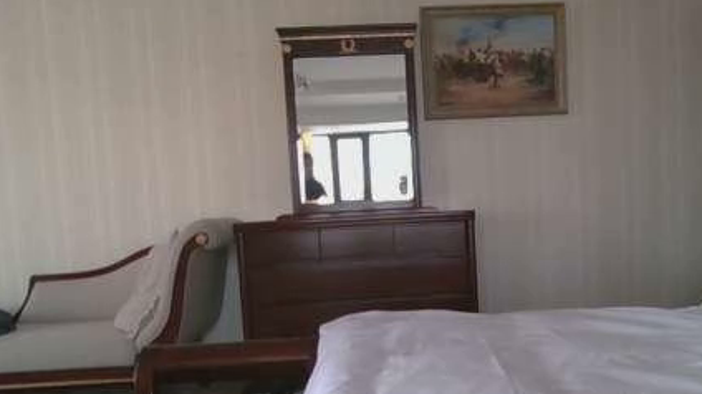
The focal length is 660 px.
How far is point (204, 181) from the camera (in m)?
3.540
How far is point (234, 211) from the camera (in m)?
3.569
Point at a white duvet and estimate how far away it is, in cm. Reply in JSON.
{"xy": [419, 391], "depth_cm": 105.3}
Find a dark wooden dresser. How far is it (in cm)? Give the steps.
Location: (312, 269)
Endpoints: (241, 280), (475, 262)
Size in the image = √((475 − 241)² + (280 − 262)²) = 235 px
True size ≈ 114.1 cm
Depth = focal length × true size ÷ size in the image = 660 × 114.1 ÷ 235 = 320.5 cm
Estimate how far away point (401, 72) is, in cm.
353.4
